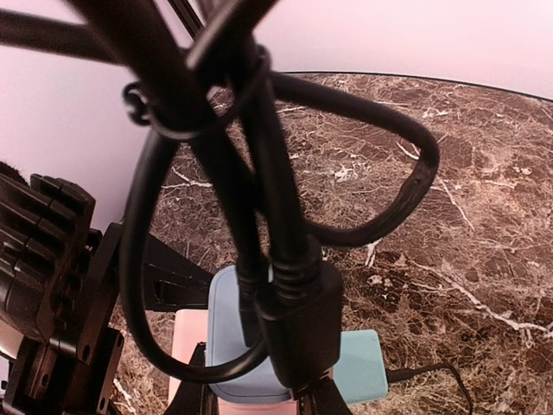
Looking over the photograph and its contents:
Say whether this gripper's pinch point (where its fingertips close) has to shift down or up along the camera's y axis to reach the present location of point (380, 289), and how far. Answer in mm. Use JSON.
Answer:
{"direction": "down", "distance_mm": 36}

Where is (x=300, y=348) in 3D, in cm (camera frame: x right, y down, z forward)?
(0.8, 3.6, 7.0)

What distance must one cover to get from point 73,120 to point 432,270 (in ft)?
2.084

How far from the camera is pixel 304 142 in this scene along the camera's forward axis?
46.7 centimetres

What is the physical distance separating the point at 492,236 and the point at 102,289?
0.367m

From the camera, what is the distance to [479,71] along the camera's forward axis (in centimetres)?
38.6

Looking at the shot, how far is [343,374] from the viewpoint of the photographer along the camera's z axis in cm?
12.9

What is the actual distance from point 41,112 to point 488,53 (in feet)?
2.583

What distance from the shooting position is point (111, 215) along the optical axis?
584 millimetres

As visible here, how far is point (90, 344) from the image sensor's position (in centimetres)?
10.5

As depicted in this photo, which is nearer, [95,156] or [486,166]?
[486,166]

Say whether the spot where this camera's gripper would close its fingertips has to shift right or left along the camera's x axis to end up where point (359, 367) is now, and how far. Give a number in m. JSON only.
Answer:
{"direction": "right", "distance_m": 0.046}

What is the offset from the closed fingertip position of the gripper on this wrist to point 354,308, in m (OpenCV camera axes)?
(0.093, 0.056, 0.206)

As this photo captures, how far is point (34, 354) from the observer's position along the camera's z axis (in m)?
0.086

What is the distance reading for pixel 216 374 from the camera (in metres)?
0.080

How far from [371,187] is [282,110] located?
0.826 ft

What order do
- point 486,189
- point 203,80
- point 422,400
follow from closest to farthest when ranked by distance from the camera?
point 203,80 < point 422,400 < point 486,189

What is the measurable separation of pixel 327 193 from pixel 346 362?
0.285 m

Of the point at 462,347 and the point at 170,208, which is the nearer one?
the point at 462,347

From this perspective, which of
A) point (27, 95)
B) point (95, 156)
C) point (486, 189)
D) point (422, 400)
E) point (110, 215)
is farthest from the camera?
point (110, 215)

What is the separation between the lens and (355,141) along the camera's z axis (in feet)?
1.398

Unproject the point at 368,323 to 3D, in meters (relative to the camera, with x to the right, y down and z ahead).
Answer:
(0.105, 0.122, 0.284)

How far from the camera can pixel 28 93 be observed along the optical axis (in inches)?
15.11

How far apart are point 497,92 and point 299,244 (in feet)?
1.704

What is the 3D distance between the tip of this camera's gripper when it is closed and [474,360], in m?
0.256

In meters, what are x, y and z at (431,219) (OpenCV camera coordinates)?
(0.194, 0.013, 0.316)
